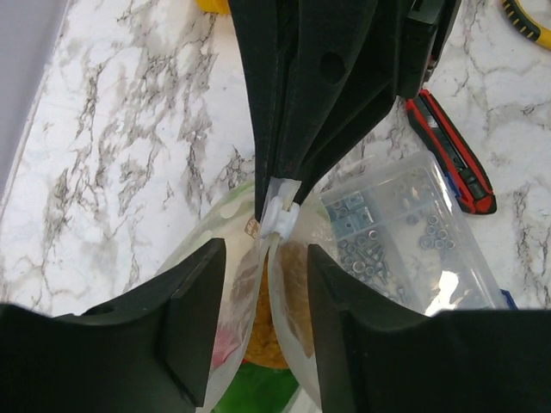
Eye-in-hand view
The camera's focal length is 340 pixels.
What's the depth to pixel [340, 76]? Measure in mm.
Around 98 millimetres
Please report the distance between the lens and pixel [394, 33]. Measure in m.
Around 0.104 metres
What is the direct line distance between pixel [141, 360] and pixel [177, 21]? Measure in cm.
Around 45.8 centimetres
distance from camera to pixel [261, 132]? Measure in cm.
Around 12.5 centimetres
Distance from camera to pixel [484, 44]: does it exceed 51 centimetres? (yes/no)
No
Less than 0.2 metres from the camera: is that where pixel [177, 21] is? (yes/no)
No
